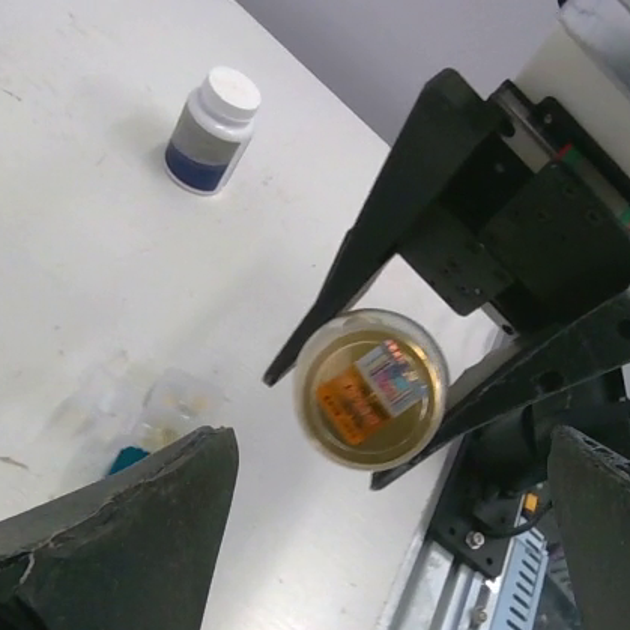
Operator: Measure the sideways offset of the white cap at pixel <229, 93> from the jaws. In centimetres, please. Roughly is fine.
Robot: left 11
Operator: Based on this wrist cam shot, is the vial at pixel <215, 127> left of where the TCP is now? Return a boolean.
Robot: True
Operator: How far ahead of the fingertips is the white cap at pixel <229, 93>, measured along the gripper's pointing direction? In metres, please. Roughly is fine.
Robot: 0.32
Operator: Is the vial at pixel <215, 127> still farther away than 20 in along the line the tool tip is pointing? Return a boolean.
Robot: False
